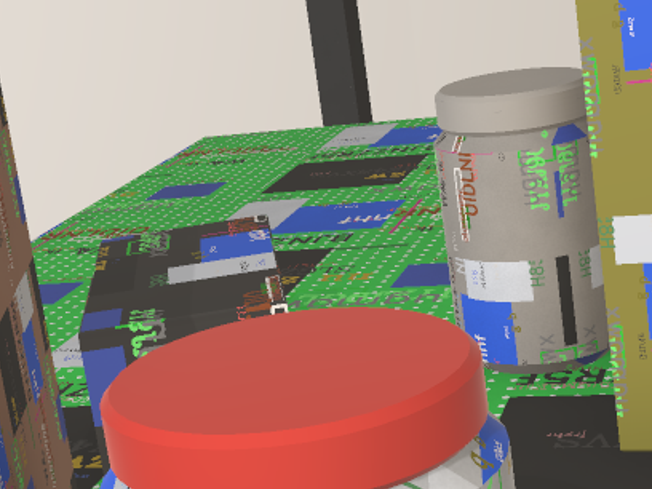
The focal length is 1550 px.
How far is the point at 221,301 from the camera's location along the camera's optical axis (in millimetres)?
480

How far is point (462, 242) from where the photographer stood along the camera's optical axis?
0.581m

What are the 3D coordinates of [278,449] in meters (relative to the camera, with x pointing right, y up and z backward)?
(-0.008, -0.035, -0.267)

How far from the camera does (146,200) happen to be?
3.267 ft

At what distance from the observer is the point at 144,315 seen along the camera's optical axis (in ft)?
1.561

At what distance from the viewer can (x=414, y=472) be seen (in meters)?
0.275

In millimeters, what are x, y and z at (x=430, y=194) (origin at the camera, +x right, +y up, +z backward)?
(61, 29, -900)

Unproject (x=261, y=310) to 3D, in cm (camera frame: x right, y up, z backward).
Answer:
(-2.0, -2.0, -47.1)

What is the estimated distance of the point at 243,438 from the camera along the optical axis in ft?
0.882

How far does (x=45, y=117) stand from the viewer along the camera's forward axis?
9.462ft

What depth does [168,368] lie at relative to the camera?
12.22 inches

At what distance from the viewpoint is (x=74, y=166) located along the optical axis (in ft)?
9.600
